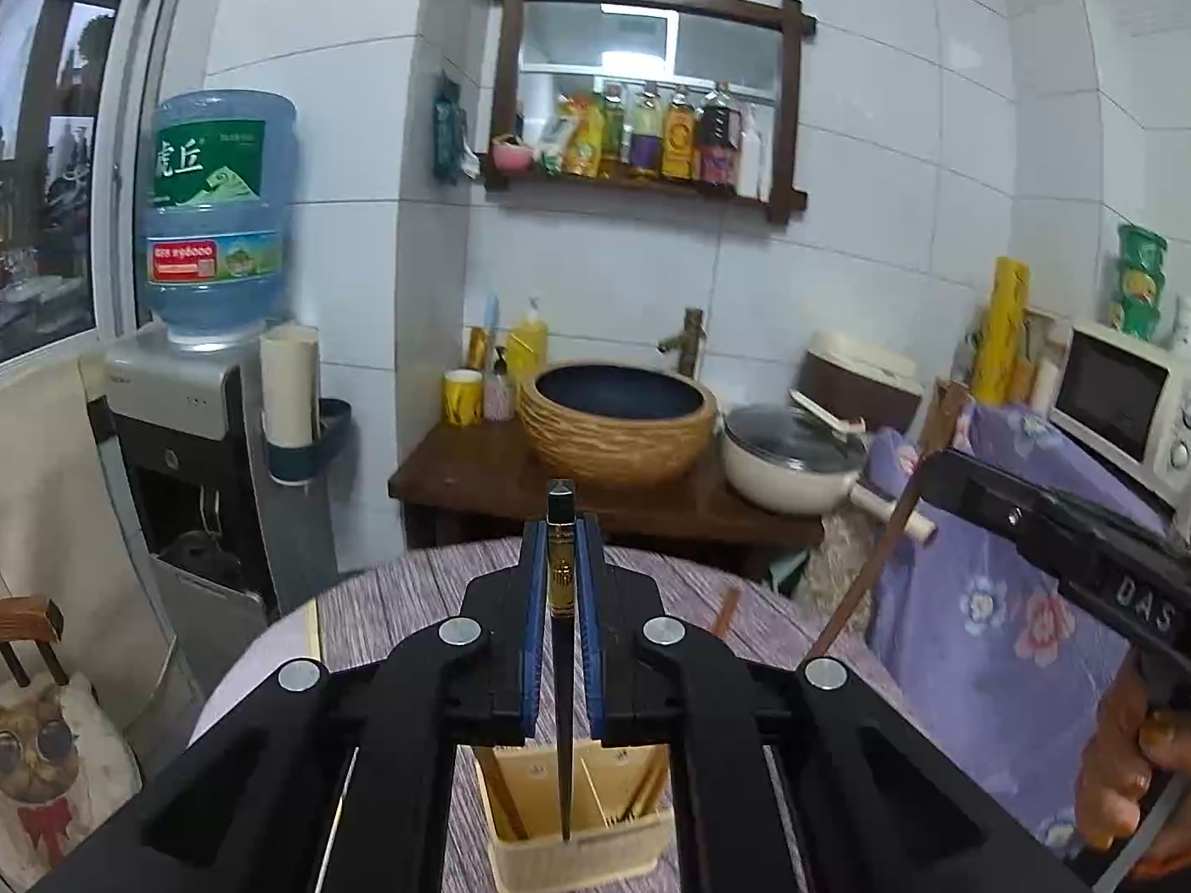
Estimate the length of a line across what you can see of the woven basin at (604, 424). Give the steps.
Physical span ≈ 34.6 cm
Opposite edges: (520, 413), (710, 436)
Apparent span = √((710 - 520)² + (436 - 413)²) = 191 px
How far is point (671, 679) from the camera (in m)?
0.067
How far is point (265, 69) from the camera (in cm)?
72.0
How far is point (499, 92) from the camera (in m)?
1.049
